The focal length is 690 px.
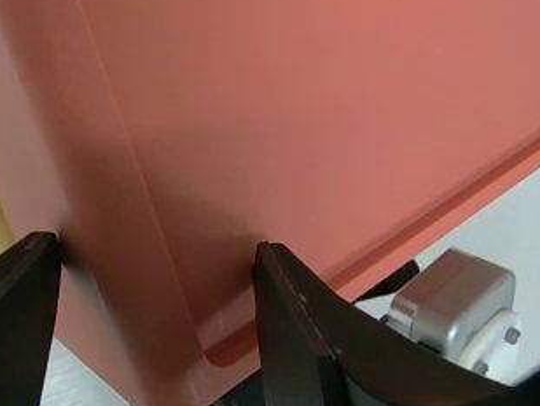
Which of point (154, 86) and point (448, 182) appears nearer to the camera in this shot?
point (154, 86)

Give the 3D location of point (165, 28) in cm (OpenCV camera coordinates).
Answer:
(-2.0, -3.3, 12.7)

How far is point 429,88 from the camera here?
177 mm

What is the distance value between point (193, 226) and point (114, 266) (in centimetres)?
1.9

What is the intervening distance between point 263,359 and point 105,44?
0.064m

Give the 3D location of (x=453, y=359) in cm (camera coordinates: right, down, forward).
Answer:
(5.6, 4.8, 22.3)

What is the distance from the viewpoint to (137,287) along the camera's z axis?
12.9 cm

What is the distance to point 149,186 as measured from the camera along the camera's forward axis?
128 millimetres

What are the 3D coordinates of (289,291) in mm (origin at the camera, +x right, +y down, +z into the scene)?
(3, 14, 112)

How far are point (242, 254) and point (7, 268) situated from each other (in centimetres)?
4.9

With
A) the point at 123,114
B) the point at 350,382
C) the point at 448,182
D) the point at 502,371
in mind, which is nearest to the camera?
the point at 350,382

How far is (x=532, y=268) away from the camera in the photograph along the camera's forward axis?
0.616m

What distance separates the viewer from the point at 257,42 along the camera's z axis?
5.58 inches

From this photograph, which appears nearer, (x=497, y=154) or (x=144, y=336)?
(x=144, y=336)

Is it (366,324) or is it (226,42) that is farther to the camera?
(226,42)

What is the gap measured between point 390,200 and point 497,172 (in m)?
0.041

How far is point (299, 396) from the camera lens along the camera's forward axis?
0.091 meters

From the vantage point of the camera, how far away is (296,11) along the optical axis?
0.483 ft

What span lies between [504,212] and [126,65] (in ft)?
1.664

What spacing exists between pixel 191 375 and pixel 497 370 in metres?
0.133

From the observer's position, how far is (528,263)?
61.2cm

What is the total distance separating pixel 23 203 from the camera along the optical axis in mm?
147

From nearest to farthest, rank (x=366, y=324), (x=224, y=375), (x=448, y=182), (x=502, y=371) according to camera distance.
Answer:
(x=366, y=324)
(x=224, y=375)
(x=448, y=182)
(x=502, y=371)
